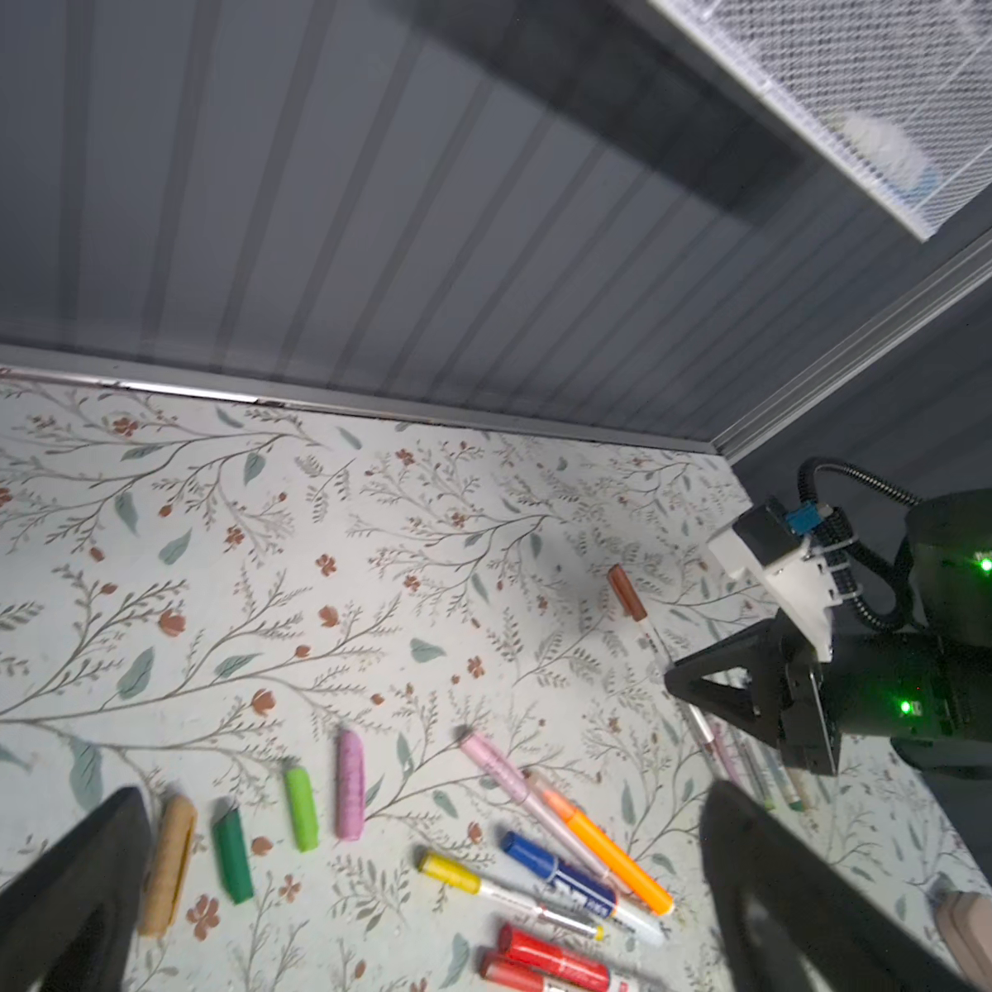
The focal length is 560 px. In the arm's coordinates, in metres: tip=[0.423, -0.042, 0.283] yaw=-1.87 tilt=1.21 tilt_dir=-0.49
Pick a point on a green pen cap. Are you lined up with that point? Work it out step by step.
Green pen cap: at (302, 803)
Going straight down, the gripper lands at: (176, 937)
Offset right in the picture ≈ 0.054 m
Offset up in the picture ≈ 0.060 m
Picture right, in the arm's axes = (cos(yaw), sin(yaw)) = (cos(-1.87), sin(-1.87)) = (-0.295, -0.956)
Picture up, in the arm's axes = (-sin(yaw), cos(yaw)) = (0.956, -0.295)
Move = offset right × picture right + offset up × picture up = 0.054 × (-0.295, -0.956) + 0.060 × (0.956, -0.295) = (0.041, -0.069) m
Goal = tip + move = (0.423, -0.042) + (0.041, -0.069) = (0.464, -0.111) m
Length of the move = √(0.041² + (-0.069)²) = 0.080 m
Lined up (within 0.02 m)? 0.080 ≥ 0.02, so no
